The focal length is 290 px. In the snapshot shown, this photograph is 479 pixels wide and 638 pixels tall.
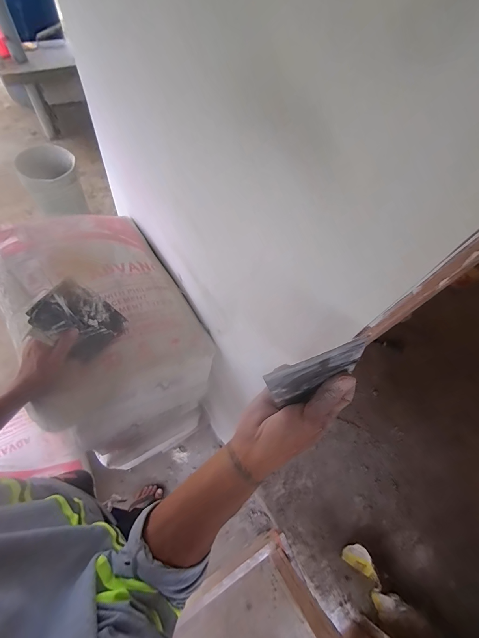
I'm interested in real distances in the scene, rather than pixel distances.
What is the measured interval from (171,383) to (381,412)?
1.274 meters

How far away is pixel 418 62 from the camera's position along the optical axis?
2.376ft

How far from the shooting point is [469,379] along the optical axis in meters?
2.022

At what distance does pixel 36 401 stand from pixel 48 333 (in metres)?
0.122

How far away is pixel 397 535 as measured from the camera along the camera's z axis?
125.3 cm

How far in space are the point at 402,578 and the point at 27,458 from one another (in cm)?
158.5

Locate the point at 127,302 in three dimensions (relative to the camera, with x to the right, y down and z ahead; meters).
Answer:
(-0.243, -0.035, 0.623)

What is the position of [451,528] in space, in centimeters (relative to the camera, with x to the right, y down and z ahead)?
(93.9, 93.4, 127.7)

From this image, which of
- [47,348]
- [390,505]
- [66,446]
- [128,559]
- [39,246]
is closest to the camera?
[128,559]

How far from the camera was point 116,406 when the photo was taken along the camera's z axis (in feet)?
1.972

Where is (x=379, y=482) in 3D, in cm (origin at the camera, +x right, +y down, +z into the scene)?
(64.3, 75.9, 132.5)

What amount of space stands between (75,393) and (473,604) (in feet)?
5.544

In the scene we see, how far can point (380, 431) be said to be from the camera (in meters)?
1.448

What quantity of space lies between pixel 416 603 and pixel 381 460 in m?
0.509

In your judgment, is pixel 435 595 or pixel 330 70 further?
pixel 435 595

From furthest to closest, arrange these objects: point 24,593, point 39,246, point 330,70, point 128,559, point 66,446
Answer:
point 66,446 → point 330,70 → point 39,246 → point 128,559 → point 24,593

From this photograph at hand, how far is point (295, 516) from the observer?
123.7 cm

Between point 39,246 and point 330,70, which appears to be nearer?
point 39,246

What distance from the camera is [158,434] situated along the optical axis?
1001 mm

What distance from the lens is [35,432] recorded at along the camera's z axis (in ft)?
3.845

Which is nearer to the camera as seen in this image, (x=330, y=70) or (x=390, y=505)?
(x=330, y=70)

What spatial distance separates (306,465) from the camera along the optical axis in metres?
1.333

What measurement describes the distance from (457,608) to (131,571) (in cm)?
154.6
